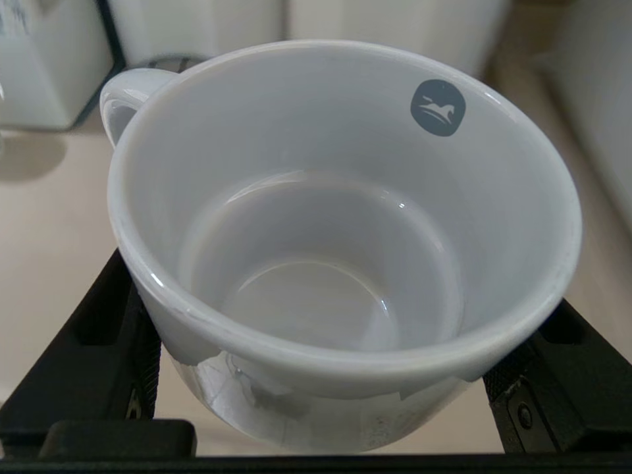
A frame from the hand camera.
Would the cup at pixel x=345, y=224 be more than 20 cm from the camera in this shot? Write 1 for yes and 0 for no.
0
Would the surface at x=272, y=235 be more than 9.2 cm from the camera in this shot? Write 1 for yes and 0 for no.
1
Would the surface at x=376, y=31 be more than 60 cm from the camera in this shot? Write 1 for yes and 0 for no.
0
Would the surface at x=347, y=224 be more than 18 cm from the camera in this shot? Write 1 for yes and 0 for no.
0
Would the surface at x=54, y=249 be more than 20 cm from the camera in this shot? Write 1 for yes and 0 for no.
1
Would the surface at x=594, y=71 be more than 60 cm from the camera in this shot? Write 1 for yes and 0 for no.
0
